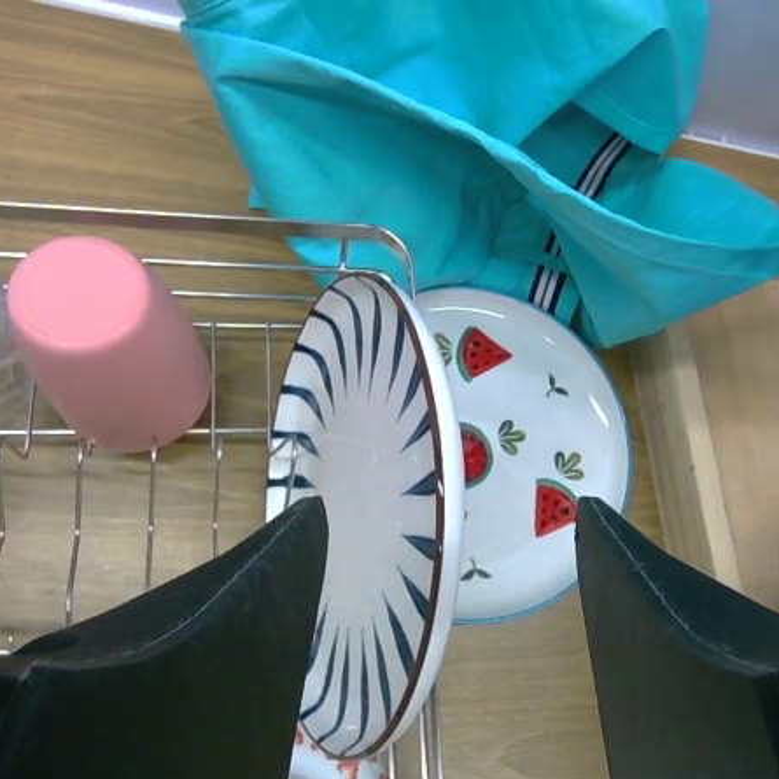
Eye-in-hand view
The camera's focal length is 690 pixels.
Q: my fingertips and the saucer located at (540, 412): how far apart? No need to be exact.
A: About 30 cm straight-line.
Q: my fingertips and the teal cloth located at (494, 184): how far apart? No need to be exact.
A: About 32 cm straight-line.
